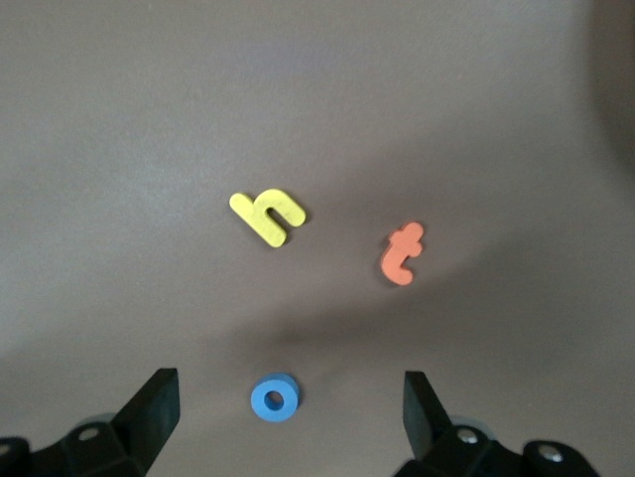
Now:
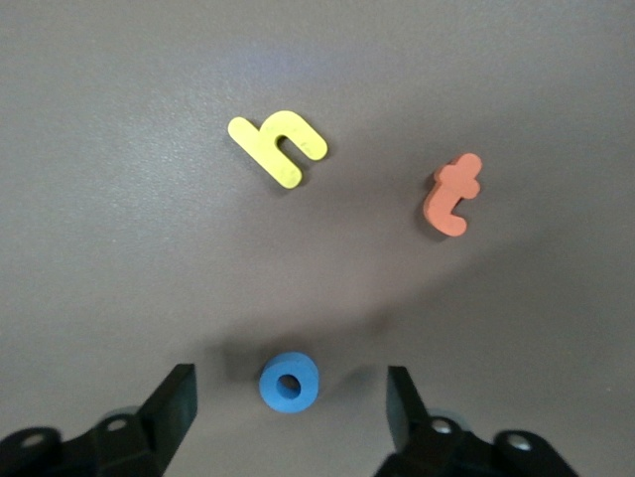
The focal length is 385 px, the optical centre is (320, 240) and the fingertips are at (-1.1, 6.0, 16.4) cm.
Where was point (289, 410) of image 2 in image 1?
[274, 419]
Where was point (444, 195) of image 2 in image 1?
[395, 253]
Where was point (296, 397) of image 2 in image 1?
[280, 409]
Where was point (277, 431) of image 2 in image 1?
[264, 436]
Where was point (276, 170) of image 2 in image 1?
[265, 233]
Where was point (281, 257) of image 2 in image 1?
[269, 298]
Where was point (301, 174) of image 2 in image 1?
[284, 236]
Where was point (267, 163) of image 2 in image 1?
[259, 228]
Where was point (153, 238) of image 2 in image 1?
[167, 282]
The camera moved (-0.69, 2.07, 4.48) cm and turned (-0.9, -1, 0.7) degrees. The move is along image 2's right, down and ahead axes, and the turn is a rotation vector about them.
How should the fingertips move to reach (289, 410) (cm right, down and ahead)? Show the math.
Match in image 1: (274, 419)
Lens distortion: small
With the camera's turn undone = (274, 419) rotated by (0.9, 1, -0.7) degrees = (283, 412)
Disparity in x = 283 - 289 = -6 px, too small to triangulate
Estimated depth ≈ 16.0 cm
Right of the camera = (x - centre x) × depth / focal length = (289 - 320) × 16.0 / 385 = -1.3 cm
Down from the camera = (y - centre y) × depth / focal length = (410 - 240) × 16.0 / 385 = 7.1 cm
Offset = (right, down, depth) - fingertips = (-1.3, 7.1, 16.0) - (-1.1, 6.0, 16.4) = (-0.2, 1.1, -0.4) cm
Would the fingertips close on that exact spot? maybe
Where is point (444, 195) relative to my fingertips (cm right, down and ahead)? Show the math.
Match in image 1: (395, 253)
Lens distortion: small
With the camera's turn undone = (395, 253) rotated by (0.9, 1, -0.7) degrees = (402, 246)
Disparity in y = 246 - 195 = 51 px
Pixels from centre = 246 - 240 = 6 px
Depth = (focal length × move down - pixels from centre × move ahead) / disparity = (385 × 2.07 - 6 × 4.48) / 51 = (796.95 - 26.88) / 51 = 770.07 / 51 = 15.1 cm
Right of the camera = (x - centre x) × depth / focal length = (444 - 320) × 15.1 / 385 = 4.9 cm
Down from the camera = (y - centre y) × depth / focal length = (195 - 240) × 15.1 / 385 = -1.8 cm
Offset = (right, down, depth) - fingertips = (4.9, -1.8, 15.1) - (-1.1, 6.0, 16.4) = (6.0, -7.8, -1.3) cm
Would the fingertips close on that exact spot? no
